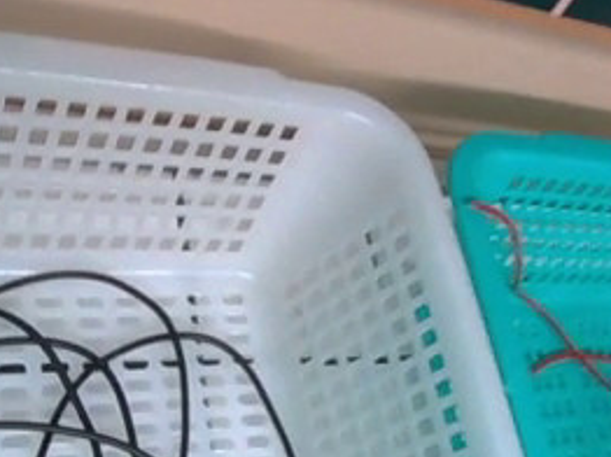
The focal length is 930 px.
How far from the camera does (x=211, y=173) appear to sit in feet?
1.275

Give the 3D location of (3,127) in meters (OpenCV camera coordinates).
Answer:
(-0.105, -0.036, 0.343)

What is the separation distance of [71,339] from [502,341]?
6.83 inches

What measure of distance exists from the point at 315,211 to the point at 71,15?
0.445 ft

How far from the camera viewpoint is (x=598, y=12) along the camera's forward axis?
46.7cm

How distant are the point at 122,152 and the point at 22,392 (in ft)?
0.325

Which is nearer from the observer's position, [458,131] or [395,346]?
[395,346]

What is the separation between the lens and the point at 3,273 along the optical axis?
39.0 centimetres

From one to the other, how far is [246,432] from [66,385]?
0.077 meters

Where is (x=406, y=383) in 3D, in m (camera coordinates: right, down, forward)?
(0.041, 0.061, 0.365)

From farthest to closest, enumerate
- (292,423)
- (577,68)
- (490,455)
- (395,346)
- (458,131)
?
(458,131), (577,68), (292,423), (395,346), (490,455)

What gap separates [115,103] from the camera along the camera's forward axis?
0.346 meters

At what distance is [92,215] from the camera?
390 millimetres

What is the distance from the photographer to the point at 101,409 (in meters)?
0.380

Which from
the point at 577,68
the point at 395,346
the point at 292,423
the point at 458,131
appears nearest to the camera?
the point at 395,346

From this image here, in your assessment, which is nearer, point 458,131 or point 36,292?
point 36,292

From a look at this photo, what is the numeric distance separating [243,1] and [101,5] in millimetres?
61

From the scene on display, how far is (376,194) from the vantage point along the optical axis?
38.5 centimetres

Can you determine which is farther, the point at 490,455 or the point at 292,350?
the point at 292,350

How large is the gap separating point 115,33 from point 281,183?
0.105 meters

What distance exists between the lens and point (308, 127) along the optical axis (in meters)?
0.379

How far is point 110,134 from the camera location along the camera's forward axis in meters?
0.358

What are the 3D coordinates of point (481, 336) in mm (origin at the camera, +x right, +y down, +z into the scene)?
(67, 41, 347)
